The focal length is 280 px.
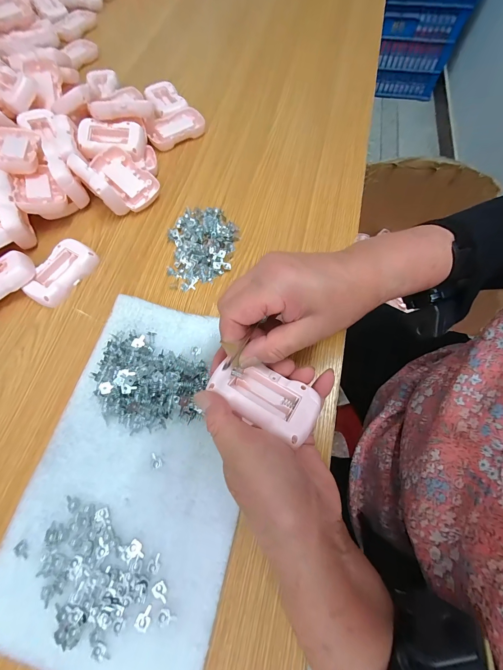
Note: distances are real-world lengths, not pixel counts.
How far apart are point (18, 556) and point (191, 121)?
56.8 cm

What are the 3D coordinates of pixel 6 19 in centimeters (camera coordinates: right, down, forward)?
(-48.5, -62.6, 56.5)

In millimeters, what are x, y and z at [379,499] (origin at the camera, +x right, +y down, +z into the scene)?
(136, 175, 303)

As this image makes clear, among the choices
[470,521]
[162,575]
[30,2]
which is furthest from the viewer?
[30,2]

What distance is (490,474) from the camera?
8.08 inches

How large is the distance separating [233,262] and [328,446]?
0.234 m

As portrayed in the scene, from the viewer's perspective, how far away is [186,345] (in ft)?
0.991

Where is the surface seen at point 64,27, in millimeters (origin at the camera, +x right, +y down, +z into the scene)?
(-378, -624, 577)

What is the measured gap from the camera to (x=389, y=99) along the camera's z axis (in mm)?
1629

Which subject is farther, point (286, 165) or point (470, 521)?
point (286, 165)

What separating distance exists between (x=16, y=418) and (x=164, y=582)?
21.3 cm

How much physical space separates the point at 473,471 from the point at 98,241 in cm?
45.7

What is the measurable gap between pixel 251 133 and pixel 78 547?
1.834ft

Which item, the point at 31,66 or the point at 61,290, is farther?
the point at 31,66

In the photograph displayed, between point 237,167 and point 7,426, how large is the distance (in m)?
0.431

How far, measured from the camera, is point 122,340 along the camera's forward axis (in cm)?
30.0

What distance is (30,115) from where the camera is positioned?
0.405 m

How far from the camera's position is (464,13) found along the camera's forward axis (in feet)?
4.093

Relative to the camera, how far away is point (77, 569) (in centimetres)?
23.1

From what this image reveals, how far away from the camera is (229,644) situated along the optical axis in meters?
0.217

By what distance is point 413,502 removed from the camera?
0.814ft

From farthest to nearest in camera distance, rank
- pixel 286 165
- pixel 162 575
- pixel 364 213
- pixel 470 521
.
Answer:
1. pixel 364 213
2. pixel 286 165
3. pixel 162 575
4. pixel 470 521
